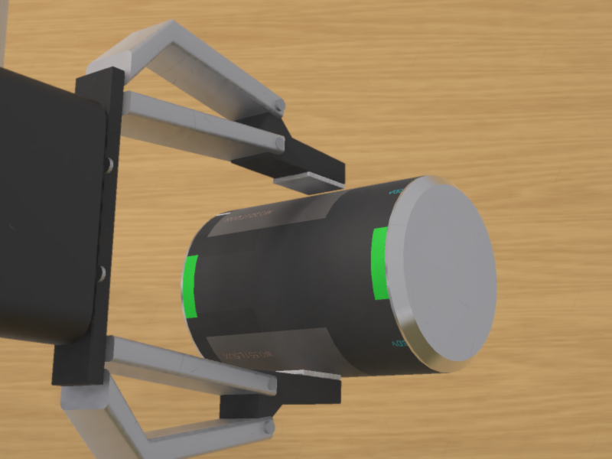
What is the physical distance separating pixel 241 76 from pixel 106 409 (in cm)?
13.1

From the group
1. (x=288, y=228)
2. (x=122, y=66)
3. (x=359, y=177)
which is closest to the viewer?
(x=122, y=66)

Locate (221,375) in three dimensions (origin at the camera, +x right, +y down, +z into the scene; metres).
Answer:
(-0.028, 0.049, 0.346)

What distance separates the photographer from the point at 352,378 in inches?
56.30

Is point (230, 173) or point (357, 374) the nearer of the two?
point (357, 374)

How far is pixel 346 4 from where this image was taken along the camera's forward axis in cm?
164.2

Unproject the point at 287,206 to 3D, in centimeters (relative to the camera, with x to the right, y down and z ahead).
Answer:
(-0.7, -0.9, 41.5)

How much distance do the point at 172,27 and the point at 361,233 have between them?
3.83 inches

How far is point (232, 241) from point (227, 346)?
4.2 cm

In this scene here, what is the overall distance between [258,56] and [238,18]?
76 millimetres

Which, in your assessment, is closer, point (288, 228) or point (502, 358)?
point (288, 228)

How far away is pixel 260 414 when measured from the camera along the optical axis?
1.192 feet

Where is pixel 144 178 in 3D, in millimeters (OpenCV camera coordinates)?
(-237, -75, 1536)

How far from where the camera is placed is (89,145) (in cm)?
31.4

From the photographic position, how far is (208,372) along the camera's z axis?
342mm

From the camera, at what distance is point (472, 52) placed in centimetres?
161.2

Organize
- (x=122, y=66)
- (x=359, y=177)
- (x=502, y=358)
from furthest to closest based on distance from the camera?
(x=359, y=177) > (x=502, y=358) > (x=122, y=66)

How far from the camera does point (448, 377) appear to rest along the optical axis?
1430mm

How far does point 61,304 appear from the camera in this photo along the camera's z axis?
0.981 feet

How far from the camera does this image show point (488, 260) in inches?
16.11

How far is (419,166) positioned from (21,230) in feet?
4.197

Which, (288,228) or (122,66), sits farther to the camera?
(288,228)

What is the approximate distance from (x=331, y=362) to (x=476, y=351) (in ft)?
0.179
